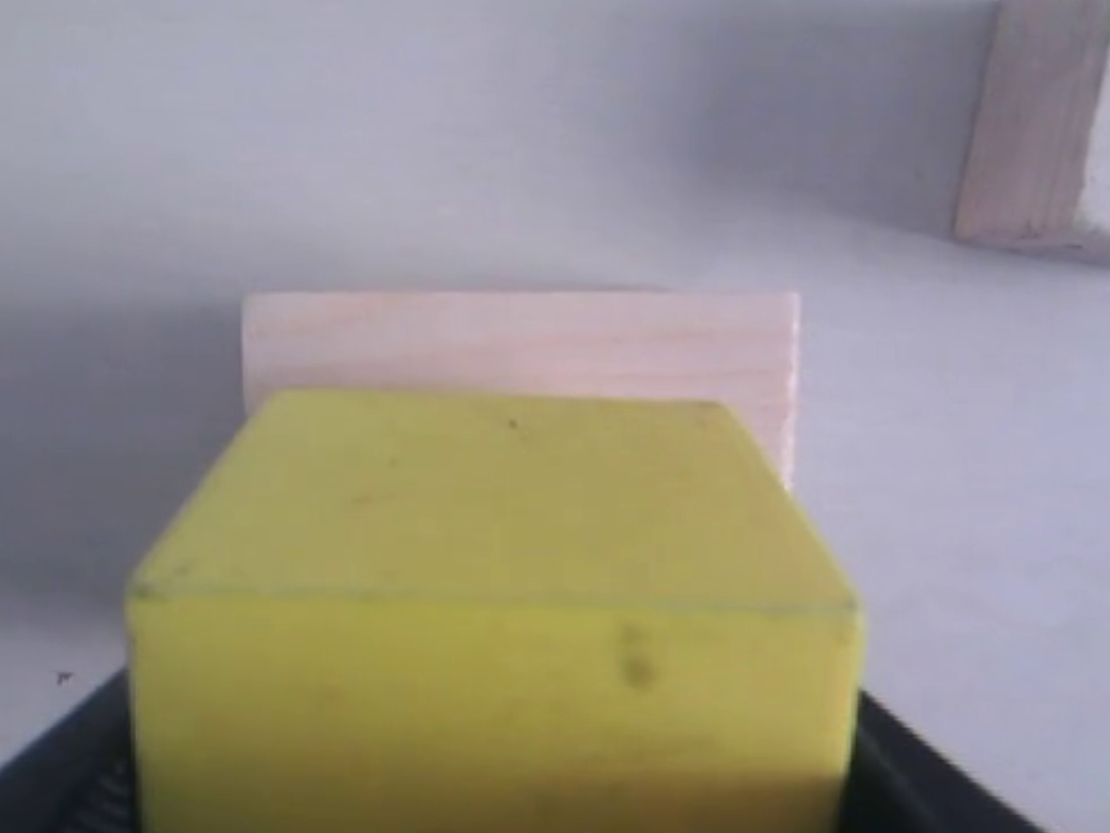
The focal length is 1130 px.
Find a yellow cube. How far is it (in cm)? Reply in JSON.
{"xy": [498, 666], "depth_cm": 8.2}
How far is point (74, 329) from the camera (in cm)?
23.9
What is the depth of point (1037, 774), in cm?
25.7
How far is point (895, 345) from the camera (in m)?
0.245
